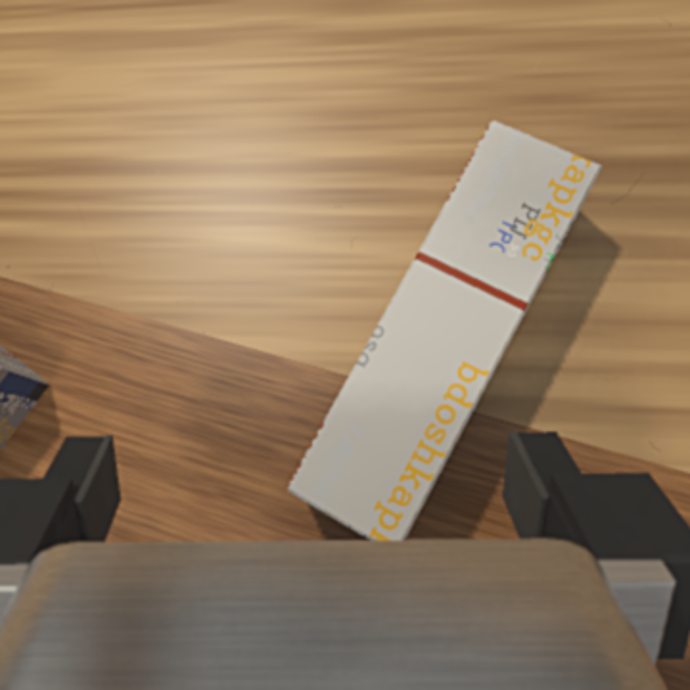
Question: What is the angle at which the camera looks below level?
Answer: 77°

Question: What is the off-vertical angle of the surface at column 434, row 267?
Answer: 90°

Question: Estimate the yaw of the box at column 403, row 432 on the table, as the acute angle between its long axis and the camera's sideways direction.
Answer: 61°

